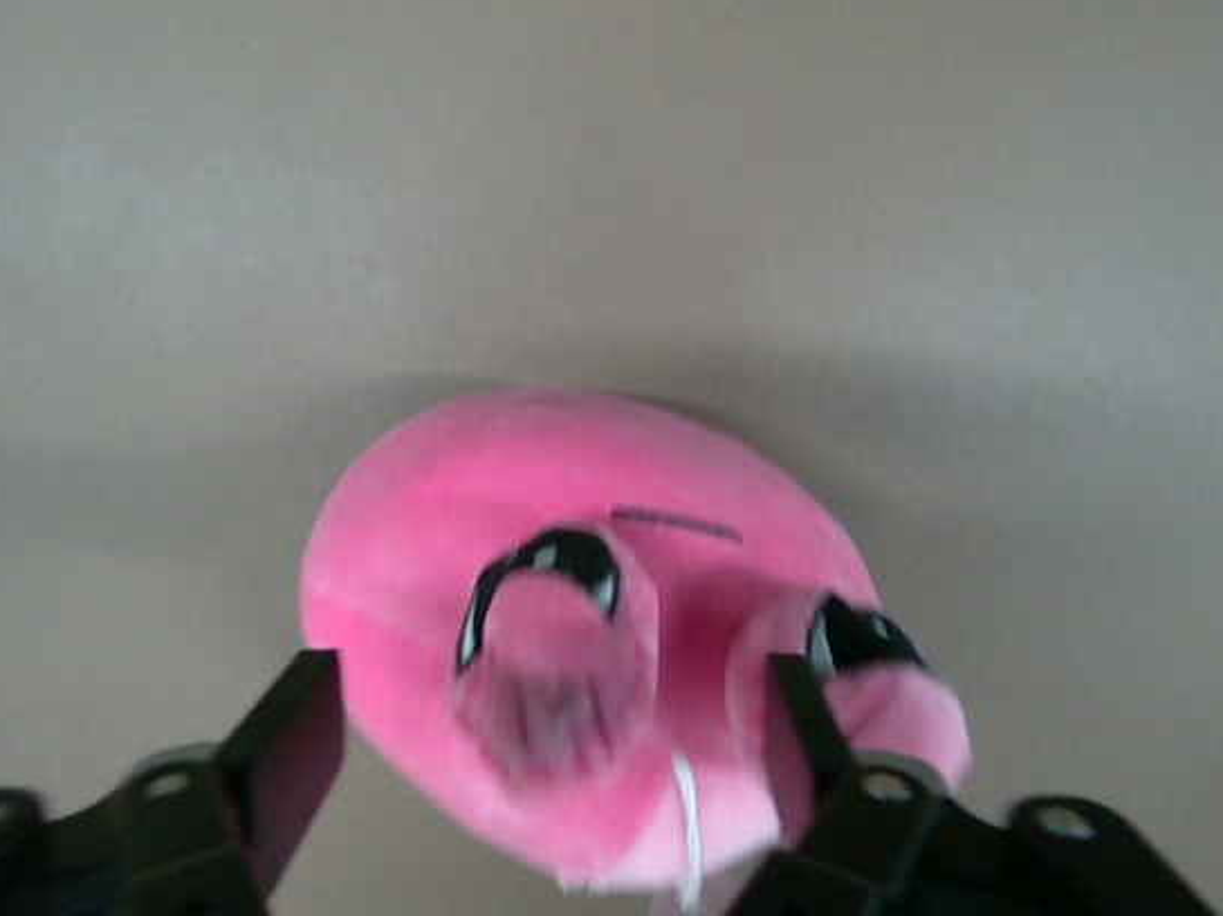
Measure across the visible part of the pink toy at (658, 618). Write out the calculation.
True size ≈ 13.6 cm
Edge pixels: (413, 783), (819, 510)
Apparent size = √((819 − 413)² + (783 − 510)²) = 489 px
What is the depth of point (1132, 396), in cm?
36.2
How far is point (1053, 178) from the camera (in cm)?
34.9
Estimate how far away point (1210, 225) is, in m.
0.358
